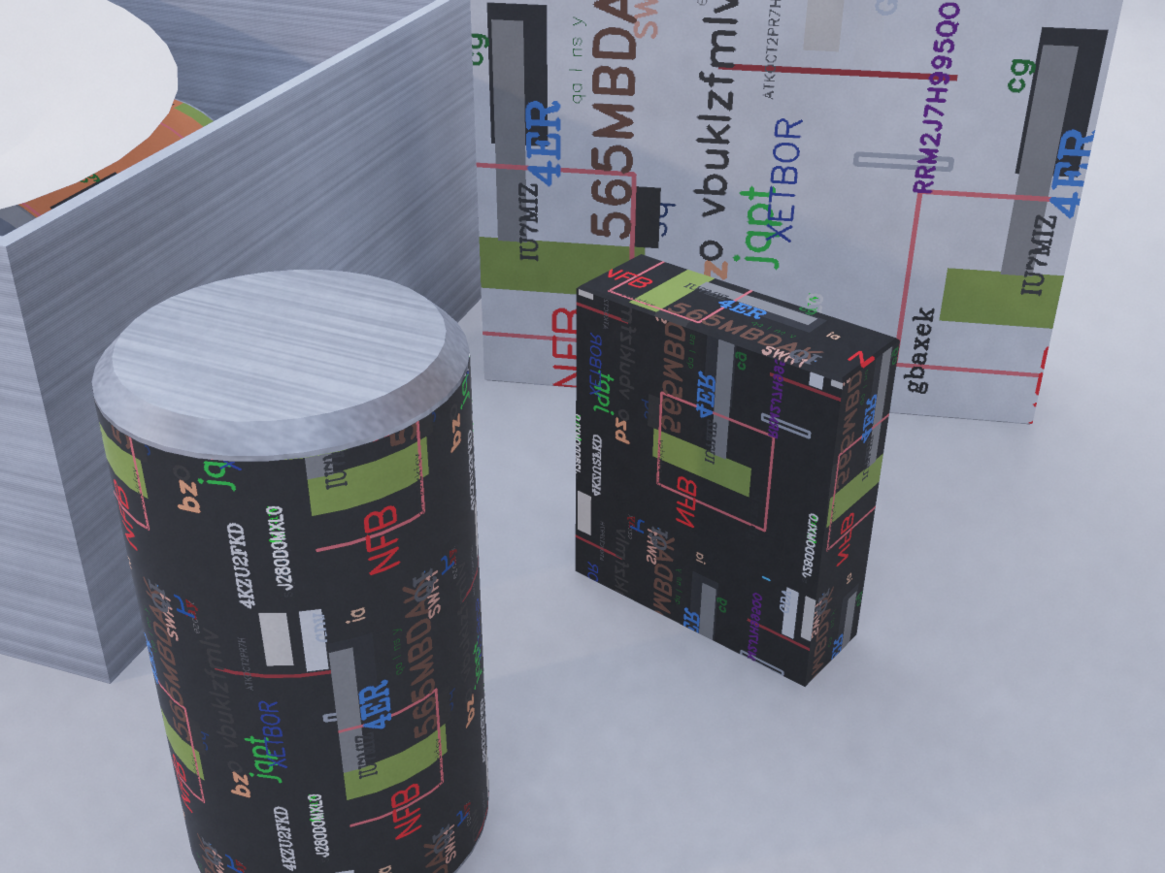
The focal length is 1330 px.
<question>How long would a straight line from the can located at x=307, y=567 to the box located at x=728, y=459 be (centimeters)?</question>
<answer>approx. 12.9 centimeters</answer>
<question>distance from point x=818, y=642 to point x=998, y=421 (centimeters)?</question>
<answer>approx. 15.3 centimeters</answer>
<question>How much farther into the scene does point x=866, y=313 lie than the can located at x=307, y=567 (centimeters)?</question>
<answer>approx. 21.3 centimeters</answer>
